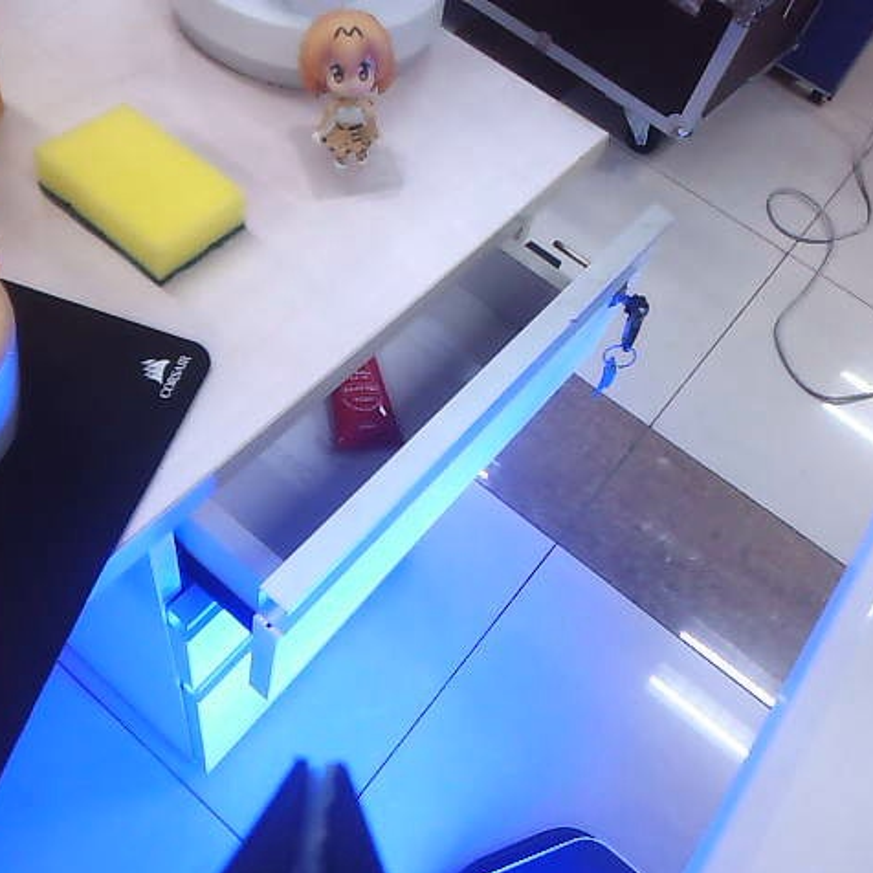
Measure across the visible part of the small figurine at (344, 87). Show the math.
Real size ≈ 4.7 cm
Edges: (316, 94), (393, 77)
Size in pixels = sqrt((393 - 316)^2 + (94 - 77)^2) = 79 px
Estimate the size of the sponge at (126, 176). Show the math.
Real size ≈ 10.4 cm
Edges: (70, 130), (212, 246)
Size in pixels = sqrt((212 - 70)^2 + (246 - 130)^2) = 183 px
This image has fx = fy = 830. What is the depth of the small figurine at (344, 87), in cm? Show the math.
Depth = focal length * real size / size in pixels = 830 * 4.7 / 79 = 49.4 cm
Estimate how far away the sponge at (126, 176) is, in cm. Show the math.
Depth = focal length * real size / size in pixels = 830 * 10.4 / 183 = 47.2 cm
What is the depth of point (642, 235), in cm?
58.8
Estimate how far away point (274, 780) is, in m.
1.045
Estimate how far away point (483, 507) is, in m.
1.300
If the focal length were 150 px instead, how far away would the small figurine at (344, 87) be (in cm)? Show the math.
Depth = focal length * real size / size in pixels = 150 * 4.7 / 79 = 8.9 cm
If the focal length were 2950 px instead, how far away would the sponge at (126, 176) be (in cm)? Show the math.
Depth = focal length * real size / size in pixels = 2950 * 10.4 / 183 = 167.7 cm
